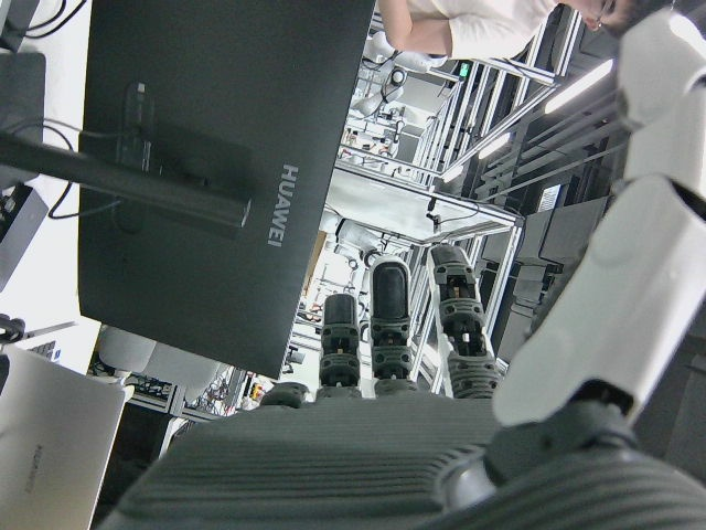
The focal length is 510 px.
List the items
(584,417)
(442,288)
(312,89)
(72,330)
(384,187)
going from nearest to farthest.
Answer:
(584,417)
(442,288)
(312,89)
(72,330)
(384,187)

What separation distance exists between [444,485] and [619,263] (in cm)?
5.7

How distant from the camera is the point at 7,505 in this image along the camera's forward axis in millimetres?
739

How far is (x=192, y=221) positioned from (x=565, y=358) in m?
0.615

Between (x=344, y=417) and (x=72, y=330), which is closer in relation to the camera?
(x=344, y=417)

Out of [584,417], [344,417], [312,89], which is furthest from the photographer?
[312,89]

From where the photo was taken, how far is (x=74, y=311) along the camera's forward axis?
97.9 centimetres

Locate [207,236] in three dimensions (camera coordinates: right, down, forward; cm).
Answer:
(-19.0, -4.1, 66.4)

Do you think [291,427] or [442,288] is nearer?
[291,427]

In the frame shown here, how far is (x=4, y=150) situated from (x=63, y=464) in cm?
44.7

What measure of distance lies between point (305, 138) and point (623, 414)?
551mm

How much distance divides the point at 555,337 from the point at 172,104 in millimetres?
601

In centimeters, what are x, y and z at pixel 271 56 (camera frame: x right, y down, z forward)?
(-9.3, -23.9, 57.6)

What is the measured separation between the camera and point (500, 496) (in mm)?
82

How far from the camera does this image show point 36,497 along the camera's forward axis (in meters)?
0.731

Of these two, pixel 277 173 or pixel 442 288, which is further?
pixel 277 173

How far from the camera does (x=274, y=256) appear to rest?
26.24 inches

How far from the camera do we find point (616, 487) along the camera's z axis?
77mm

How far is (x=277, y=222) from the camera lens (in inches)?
25.46

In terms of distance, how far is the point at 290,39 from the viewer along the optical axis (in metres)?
0.568

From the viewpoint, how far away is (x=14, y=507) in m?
0.737

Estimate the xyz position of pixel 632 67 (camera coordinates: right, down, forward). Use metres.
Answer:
(0.091, -0.066, 0.167)

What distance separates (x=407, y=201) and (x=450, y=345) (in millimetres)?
2221
